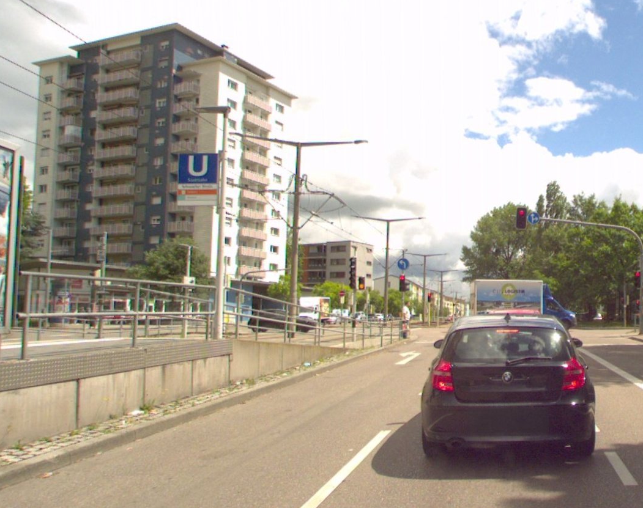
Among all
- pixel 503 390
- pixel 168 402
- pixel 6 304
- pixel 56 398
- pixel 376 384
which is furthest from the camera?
pixel 376 384

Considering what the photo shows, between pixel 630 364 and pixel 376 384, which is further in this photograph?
pixel 630 364

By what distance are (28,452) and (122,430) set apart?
1.05 m

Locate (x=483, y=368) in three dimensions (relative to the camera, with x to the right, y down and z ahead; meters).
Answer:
(1.46, 1.02, 5.18)

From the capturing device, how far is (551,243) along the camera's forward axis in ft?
215

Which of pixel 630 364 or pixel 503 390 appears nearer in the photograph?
pixel 503 390

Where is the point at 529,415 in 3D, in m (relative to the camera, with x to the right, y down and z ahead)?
(1.82, 1.42, 4.92)

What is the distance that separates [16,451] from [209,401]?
306 cm

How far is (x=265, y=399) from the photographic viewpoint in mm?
10309

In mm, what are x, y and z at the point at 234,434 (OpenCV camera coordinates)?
(-921, 2124, 7580)

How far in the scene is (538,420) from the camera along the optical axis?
4.92m

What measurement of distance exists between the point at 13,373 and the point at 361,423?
3.56 meters

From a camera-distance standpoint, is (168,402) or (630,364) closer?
(168,402)

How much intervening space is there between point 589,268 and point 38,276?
171ft

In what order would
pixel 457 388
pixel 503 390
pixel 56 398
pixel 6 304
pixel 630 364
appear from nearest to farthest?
1. pixel 503 390
2. pixel 457 388
3. pixel 6 304
4. pixel 56 398
5. pixel 630 364

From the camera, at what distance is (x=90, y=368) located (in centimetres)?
794

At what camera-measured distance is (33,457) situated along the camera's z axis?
6541mm

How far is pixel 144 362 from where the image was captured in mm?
8921

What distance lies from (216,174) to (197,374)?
3441 mm

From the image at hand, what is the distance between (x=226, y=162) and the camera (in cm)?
1146

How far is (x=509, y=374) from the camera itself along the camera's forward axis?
16.6 ft

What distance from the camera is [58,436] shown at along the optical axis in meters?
7.43

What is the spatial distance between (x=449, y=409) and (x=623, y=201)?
57.0 m
